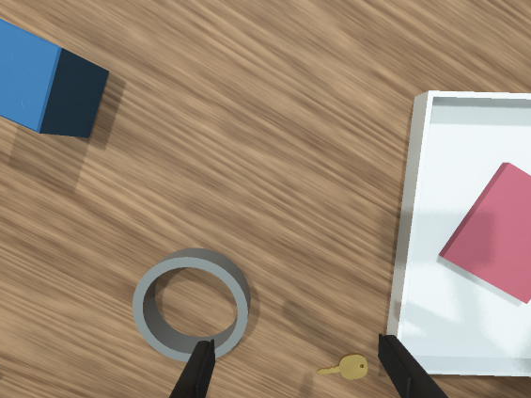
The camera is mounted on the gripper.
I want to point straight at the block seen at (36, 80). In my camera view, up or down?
Up.
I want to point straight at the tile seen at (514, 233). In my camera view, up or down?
Up.
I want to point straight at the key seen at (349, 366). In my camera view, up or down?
Down.
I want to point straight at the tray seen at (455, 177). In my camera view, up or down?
Up.
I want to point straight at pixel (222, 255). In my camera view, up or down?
Up.
